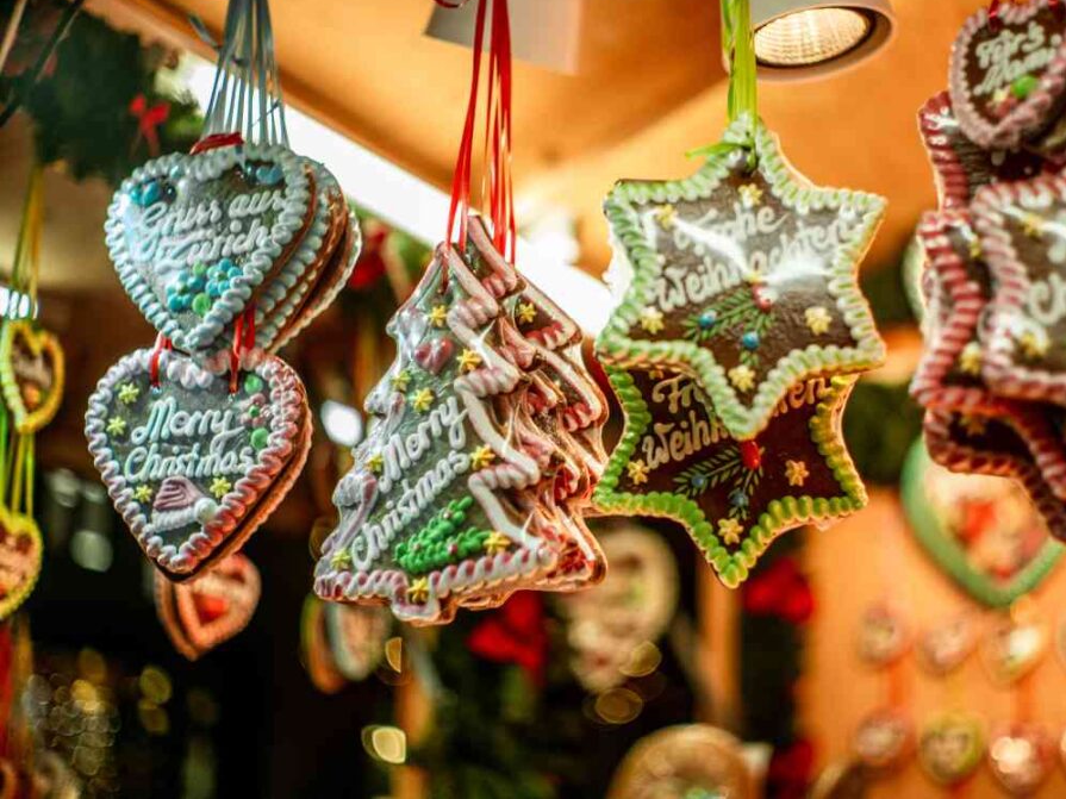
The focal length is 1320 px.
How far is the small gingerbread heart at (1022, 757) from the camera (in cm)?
325.6
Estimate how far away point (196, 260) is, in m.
1.383
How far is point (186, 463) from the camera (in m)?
1.356
